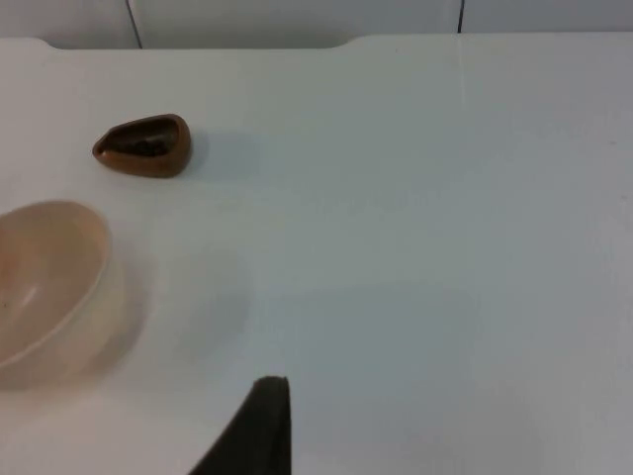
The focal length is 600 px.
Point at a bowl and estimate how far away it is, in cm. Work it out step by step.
Location: (60, 271)
Edge pixels: (61, 201), (61, 376)
Size in the image = 376 - 201 = 175 px
Actual size: about 13.1 cm
Depth = focal length * actual size / size in the image = 600 * 13.1 / 175 = 44.9 cm
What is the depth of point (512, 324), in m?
0.455
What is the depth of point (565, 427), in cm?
39.9
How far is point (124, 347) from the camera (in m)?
0.462
